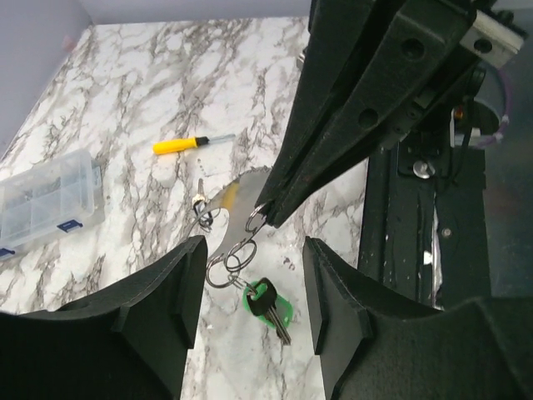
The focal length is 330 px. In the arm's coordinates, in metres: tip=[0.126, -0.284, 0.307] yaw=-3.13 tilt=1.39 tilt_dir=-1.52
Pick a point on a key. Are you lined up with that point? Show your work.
Key: at (261, 302)
Going straight down, the gripper lands at: (312, 332)
Offset right in the picture ≈ -0.015 m
Offset up in the picture ≈ -0.007 m, ignoring height (the point only appears above the landing spot because of the viewpoint)
Picture right, in the arm's axes = (cos(yaw), sin(yaw)) = (cos(-3.13), sin(-3.13)) = (-1.000, -0.012)
Picture up, in the arm's axes = (-sin(yaw), cos(yaw)) = (0.012, -1.000)
Move = offset right * picture right + offset up * picture up = -0.015 * (-1.000, -0.012) + (-0.007) * (0.012, -1.000) = (0.015, 0.007) m
Target = tip + move = (0.126, -0.284) + (0.015, 0.007) = (0.141, -0.277) m
Distance to move = sqrt(0.015^2 + 0.007^2) = 0.017 m
Lined up (within 0.02 m)? 0.017 < 0.02, so yes
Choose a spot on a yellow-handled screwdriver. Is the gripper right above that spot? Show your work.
Yellow-handled screwdriver: at (178, 145)
Going straight down, the gripper lands at: (312, 332)
Offset right in the picture ≈ -0.205 m
Offset up in the picture ≈ 0.300 m
Picture right, in the arm's axes = (cos(yaw), sin(yaw)) = (cos(-3.13), sin(-3.13)) = (-1.000, -0.012)
Picture up, in the arm's axes = (-sin(yaw), cos(yaw)) = (0.012, -1.000)
Move = offset right * picture right + offset up * picture up = -0.205 * (-1.000, -0.012) + 0.300 * (0.012, -1.000) = (0.209, -0.298) m
Target = tip + move = (0.126, -0.284) + (0.209, -0.298) = (0.335, -0.582) m
Distance to move = sqrt(0.209^2 + (-0.298)^2) = 0.364 m
Lined up (within 0.02 m)? 0.364 >= 0.02, so no
